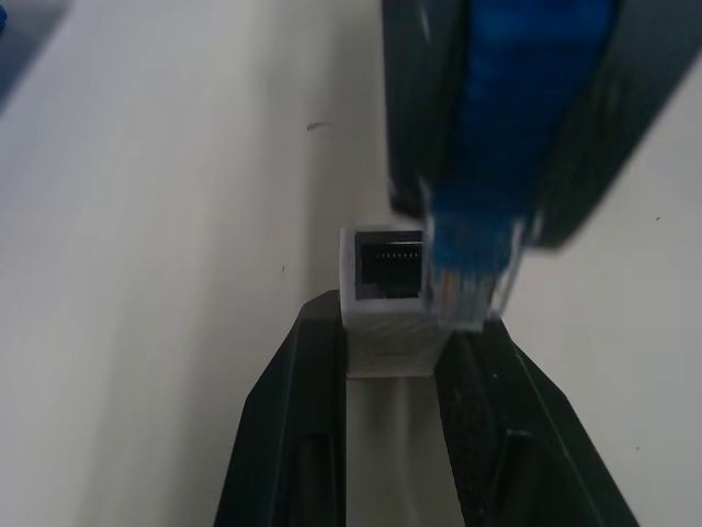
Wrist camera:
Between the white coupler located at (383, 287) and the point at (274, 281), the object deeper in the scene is the point at (274, 281).
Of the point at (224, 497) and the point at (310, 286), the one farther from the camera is the point at (310, 286).
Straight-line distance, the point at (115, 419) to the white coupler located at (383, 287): 7.3cm.
